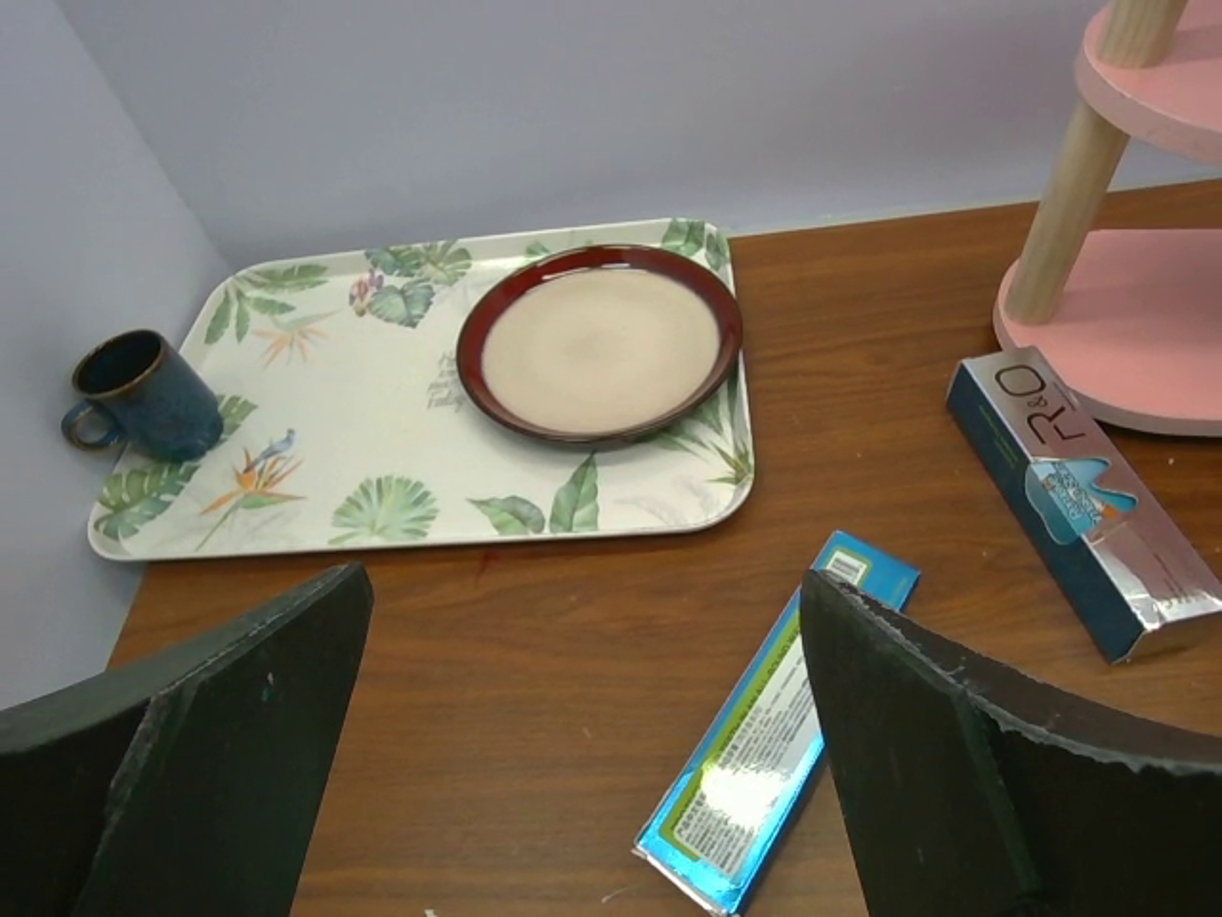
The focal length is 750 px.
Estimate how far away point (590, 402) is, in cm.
50.6
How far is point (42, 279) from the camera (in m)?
0.483
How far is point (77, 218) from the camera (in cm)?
51.6
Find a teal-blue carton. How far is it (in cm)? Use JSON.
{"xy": [711, 835], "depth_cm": 31.3}
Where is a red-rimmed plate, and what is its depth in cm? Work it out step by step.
Position in the image: (600, 342)
Opposite edges: (459, 343), (739, 343)
Size in pixels = 739 - 459 = 280 px
Physical size ≈ 20.1 cm
Depth = focal length * physical size / size in pixels = 750 * 20.1 / 280 = 53.8 cm
